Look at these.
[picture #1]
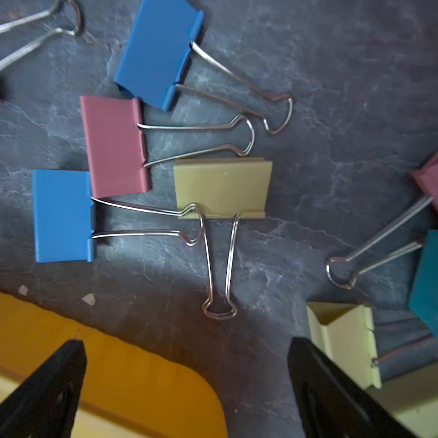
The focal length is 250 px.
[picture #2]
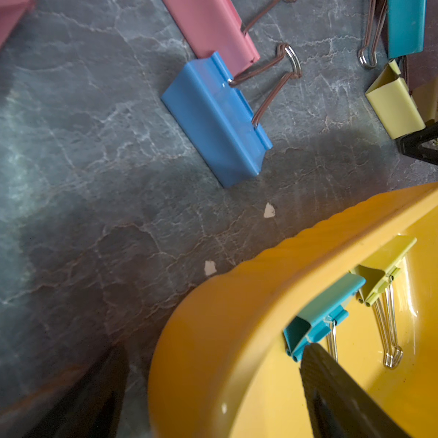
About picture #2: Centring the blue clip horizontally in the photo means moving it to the left.
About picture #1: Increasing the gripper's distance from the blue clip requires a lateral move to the right.
